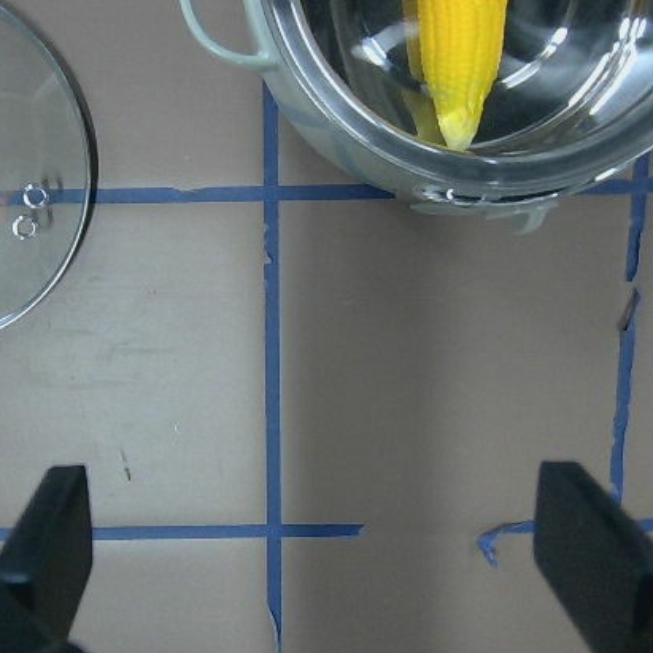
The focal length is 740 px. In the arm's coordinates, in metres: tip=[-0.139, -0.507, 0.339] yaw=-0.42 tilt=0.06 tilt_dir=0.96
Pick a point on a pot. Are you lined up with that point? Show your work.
Pot: at (631, 15)
Spot straight below the gripper: (281, 285)
Error right in the image: about 0.179 m
Error up in the image: about 0.148 m
Image right, in the arm's axes = (cos(yaw), sin(yaw)) = (cos(-0.42), sin(-0.42)) = (0.913, -0.408)
Image up, in the arm's axes = (-sin(yaw), cos(yaw)) = (0.408, 0.913)
Move = error right * image right + error up * image up = 0.179 * (0.913, -0.408) + 0.148 * (0.408, 0.913) = (0.224, 0.062) m
Target = tip + move = (-0.139, -0.507) + (0.224, 0.062) = (0.085, -0.445) m
Length of the move = sqrt(0.224^2 + 0.062^2) = 0.232 m
Lined up (within 0.02 m)? 0.232 >= 0.02, so no
